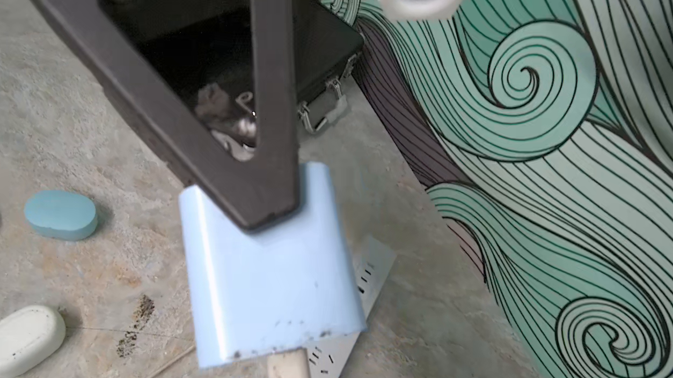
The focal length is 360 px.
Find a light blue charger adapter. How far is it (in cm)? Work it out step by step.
Position in the image: (271, 281)
Edge pixels: (188, 279), (346, 246)
Apparent size = √((346 - 188)² + (279 - 246)²) = 161 px
True size ≈ 4.0 cm
Depth = focal length · true size / apparent size = 360 · 4.0 / 161 = 8.9 cm
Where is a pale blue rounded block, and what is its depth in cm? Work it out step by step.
Position in the image: (60, 214)
Edge pixels: (57, 238), (64, 191)
Apparent size = √((64 - 57)² + (238 - 191)²) = 48 px
True size ≈ 4.5 cm
Depth = focal length · true size / apparent size = 360 · 4.5 / 48 = 33.8 cm
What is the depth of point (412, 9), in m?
0.138
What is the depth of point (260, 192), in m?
0.086
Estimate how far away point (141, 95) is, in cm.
8.3
